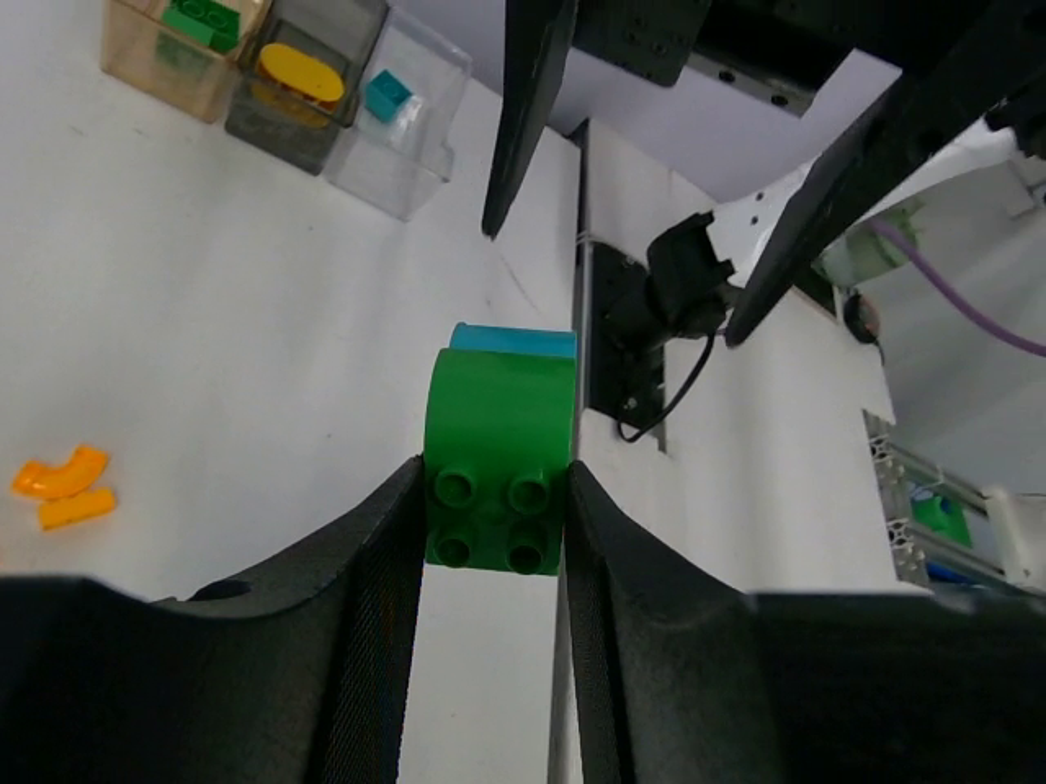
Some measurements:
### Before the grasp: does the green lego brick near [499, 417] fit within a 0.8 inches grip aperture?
No

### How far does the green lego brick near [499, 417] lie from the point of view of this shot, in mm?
Approximately 137 millimeters

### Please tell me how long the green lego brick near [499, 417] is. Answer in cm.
Approximately 4.9 centimeters

